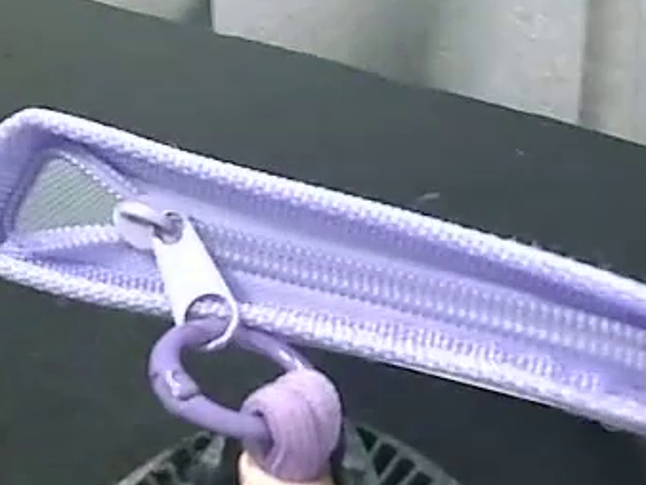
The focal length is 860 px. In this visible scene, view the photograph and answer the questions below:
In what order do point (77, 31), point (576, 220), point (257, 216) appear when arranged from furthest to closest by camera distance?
point (77, 31)
point (576, 220)
point (257, 216)

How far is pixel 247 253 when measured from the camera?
6.32 inches

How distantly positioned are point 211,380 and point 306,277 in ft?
0.542

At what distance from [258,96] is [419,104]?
9.2 cm

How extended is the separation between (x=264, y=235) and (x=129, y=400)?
170mm

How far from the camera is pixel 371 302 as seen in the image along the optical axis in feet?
0.527

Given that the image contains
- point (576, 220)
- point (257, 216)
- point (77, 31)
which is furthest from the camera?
point (77, 31)

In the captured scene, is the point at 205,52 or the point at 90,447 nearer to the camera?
the point at 90,447

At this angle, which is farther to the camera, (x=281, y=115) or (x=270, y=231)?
(x=281, y=115)

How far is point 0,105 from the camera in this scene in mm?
491

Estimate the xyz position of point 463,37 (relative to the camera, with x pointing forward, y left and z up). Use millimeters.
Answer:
(684, -110, 161)

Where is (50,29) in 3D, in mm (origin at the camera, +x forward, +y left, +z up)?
(565, 171, 133)

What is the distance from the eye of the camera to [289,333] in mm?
152

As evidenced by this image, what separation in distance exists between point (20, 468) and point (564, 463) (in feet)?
0.597

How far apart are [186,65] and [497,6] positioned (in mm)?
258

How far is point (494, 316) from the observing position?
0.526 feet

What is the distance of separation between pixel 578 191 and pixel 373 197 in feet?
0.334

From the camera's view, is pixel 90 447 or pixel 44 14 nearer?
pixel 90 447

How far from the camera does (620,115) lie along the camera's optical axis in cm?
64.8

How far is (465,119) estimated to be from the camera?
486 mm

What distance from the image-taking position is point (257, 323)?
0.150m

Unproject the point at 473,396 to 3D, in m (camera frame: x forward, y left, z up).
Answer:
(0.309, -0.055, -0.056)

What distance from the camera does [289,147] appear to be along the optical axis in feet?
1.505
